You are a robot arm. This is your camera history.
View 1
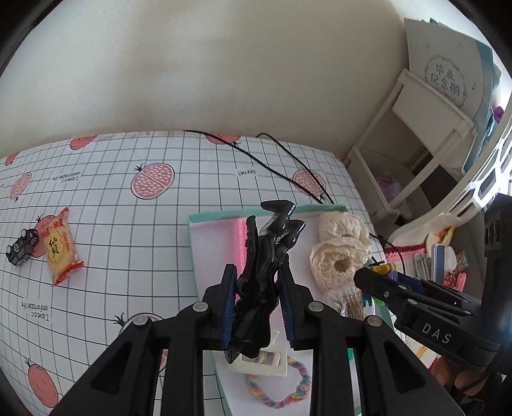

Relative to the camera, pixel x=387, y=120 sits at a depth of 38cm.
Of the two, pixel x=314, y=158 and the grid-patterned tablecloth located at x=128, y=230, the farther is pixel x=314, y=158.
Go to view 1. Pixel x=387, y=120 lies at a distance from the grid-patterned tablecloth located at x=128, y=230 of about 60cm.
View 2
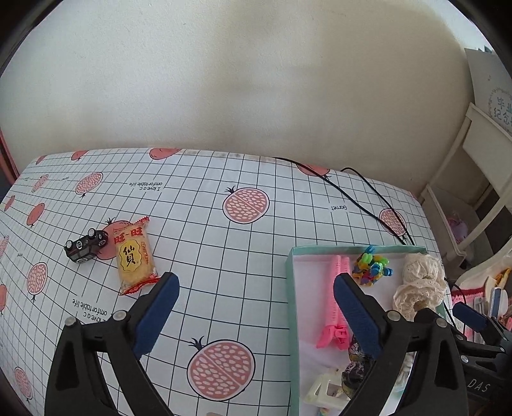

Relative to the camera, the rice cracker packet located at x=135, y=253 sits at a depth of 19cm.
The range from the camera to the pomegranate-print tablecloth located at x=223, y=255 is 23cm.
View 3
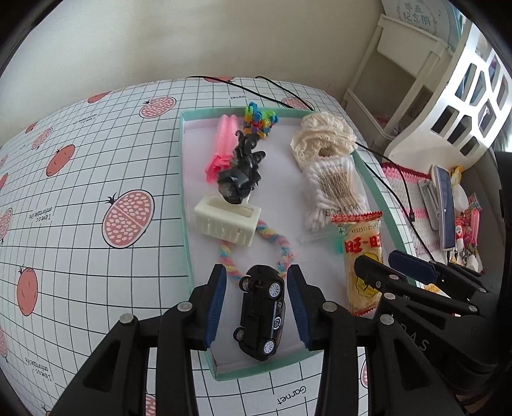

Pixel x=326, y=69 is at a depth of 39cm.
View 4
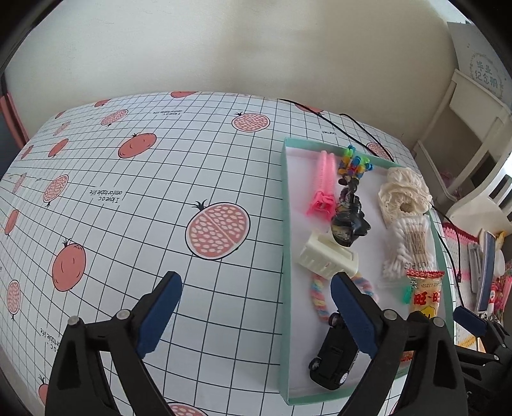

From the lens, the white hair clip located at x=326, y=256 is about 15cm away.
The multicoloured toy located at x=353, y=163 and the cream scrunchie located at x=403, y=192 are 8cm apart.
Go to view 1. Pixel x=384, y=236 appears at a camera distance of 41cm.
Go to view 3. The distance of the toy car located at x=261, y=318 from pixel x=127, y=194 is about 19cm.
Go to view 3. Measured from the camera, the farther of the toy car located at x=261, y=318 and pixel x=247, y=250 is pixel x=247, y=250.
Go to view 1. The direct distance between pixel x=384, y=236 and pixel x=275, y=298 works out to 43cm.
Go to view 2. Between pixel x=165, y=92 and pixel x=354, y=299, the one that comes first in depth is pixel x=354, y=299.
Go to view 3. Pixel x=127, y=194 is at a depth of 19cm.
